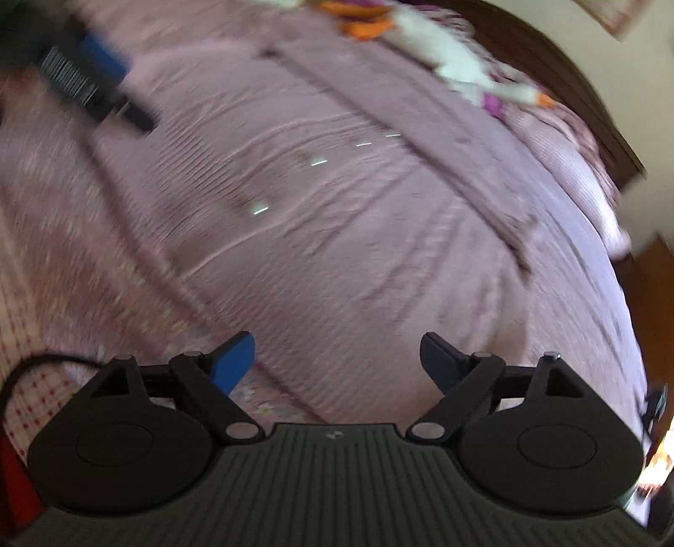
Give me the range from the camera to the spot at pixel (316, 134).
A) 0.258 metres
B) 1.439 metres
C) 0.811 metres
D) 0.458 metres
A)
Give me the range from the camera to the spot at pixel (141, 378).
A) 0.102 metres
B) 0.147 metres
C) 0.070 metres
C)
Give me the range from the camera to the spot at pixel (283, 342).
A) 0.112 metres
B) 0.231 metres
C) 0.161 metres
C)
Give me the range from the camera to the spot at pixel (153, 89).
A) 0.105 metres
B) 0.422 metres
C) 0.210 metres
C)
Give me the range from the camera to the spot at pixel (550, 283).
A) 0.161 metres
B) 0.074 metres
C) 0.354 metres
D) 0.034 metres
C)
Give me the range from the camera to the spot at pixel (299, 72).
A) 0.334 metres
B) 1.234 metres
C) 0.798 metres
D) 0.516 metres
A)
